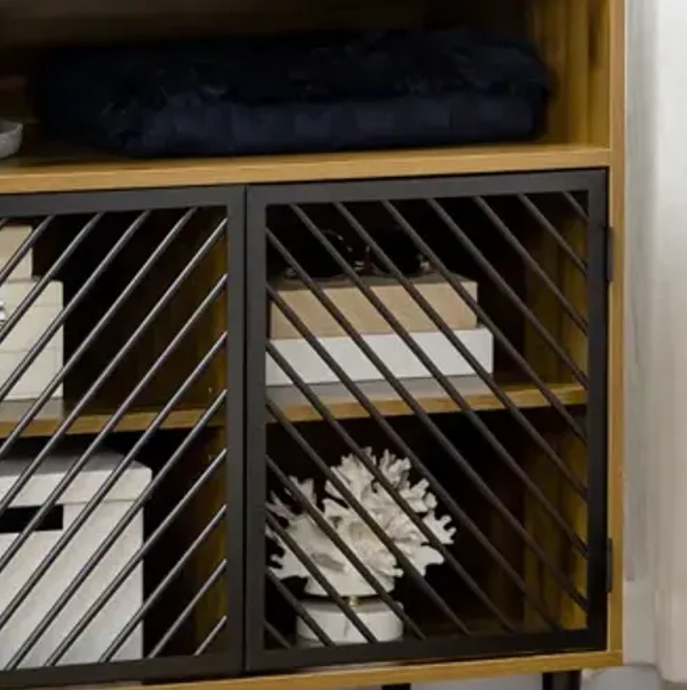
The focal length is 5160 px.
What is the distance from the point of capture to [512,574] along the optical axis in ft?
16.8

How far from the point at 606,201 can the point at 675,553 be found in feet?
2.25

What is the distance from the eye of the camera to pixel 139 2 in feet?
17.4

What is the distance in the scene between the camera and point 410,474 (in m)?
5.29

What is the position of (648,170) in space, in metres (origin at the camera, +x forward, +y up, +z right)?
(5.56, 0.19, 0.33)

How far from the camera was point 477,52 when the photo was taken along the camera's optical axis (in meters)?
5.08

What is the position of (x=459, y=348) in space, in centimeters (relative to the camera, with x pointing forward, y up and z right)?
(503, 0, 11)

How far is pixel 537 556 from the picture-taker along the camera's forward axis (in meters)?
5.15

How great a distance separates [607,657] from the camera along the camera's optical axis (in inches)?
201

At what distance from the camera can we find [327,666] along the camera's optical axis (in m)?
4.97

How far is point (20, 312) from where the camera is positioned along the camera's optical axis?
15.7 ft

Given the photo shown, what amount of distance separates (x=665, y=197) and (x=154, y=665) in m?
0.96

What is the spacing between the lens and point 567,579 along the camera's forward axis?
5144mm

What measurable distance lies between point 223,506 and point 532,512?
490 millimetres

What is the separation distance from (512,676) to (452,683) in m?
0.08

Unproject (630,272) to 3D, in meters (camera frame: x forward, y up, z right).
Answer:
(5.61, 0.08, 0.31)

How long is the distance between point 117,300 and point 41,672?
14.0 inches
